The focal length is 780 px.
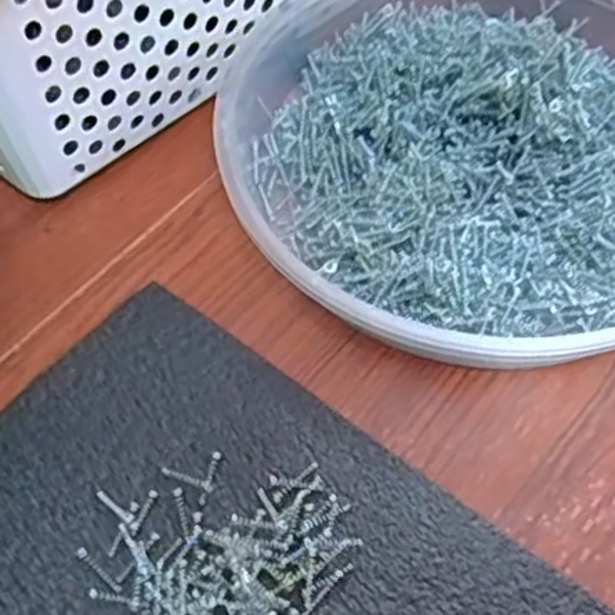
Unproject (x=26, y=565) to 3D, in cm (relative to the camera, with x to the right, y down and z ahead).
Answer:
(-9.4, 8.7, 26.5)

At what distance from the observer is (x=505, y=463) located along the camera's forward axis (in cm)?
29.1

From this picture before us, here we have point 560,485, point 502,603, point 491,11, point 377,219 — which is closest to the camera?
point 502,603

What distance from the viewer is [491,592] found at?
25.3 cm

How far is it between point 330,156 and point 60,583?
0.210 metres

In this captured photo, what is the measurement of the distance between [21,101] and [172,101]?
77mm

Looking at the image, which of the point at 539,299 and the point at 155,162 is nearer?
the point at 539,299

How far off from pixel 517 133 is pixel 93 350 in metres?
0.205

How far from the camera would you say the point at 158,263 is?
0.349 metres

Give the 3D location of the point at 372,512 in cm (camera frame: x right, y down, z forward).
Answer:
(2.3, 7.3, 27.1)

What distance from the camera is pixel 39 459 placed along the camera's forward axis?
28.6 cm

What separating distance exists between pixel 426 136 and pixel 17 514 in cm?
22.7

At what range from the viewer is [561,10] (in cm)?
40.6

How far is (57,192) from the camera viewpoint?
1.181 ft

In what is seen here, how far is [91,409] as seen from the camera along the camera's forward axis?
0.297 metres

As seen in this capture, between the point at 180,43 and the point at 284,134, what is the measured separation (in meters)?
0.058

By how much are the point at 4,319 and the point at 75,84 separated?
9.9cm

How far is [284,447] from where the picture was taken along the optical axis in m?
0.287

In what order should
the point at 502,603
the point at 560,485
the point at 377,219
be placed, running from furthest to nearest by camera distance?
the point at 377,219
the point at 560,485
the point at 502,603

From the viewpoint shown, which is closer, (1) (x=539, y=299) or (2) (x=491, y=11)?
(1) (x=539, y=299)

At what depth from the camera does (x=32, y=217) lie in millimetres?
366

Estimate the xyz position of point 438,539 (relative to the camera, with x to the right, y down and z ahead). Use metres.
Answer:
(0.046, 0.082, 0.265)

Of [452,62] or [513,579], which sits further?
[452,62]
